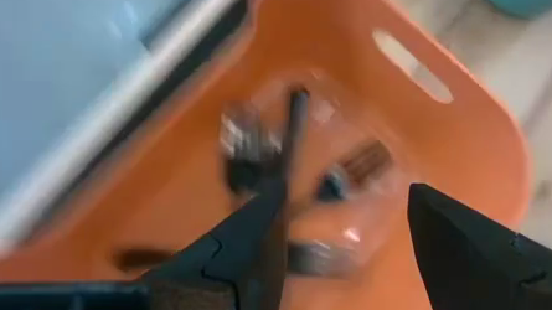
the orange bin at column 458, row 150 L/R = right
